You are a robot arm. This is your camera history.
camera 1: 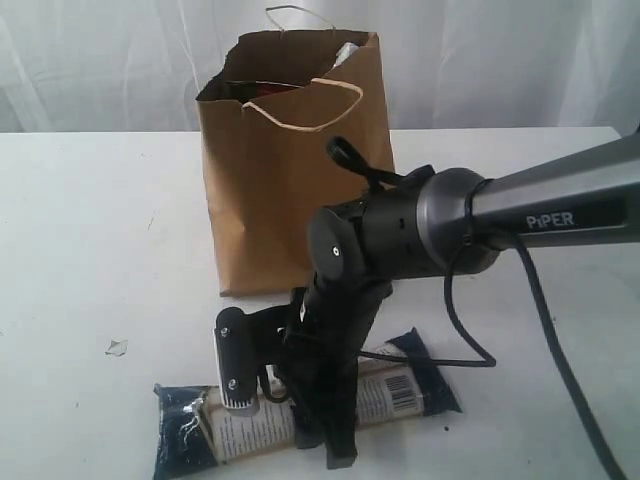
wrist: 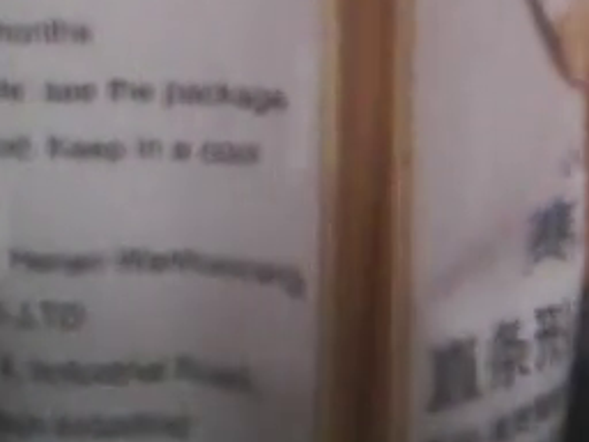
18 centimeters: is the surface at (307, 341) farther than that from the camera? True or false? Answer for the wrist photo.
False.
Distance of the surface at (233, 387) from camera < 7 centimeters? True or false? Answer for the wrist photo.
False.
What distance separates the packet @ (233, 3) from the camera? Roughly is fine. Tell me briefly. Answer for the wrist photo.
Around 8 centimeters.
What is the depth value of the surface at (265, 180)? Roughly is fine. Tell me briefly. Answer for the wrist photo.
Somewhere near 8 centimeters.
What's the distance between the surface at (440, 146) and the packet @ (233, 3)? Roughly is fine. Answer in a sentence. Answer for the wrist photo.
That's roughly 2 centimeters.
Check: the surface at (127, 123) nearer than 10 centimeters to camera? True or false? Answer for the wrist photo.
True.
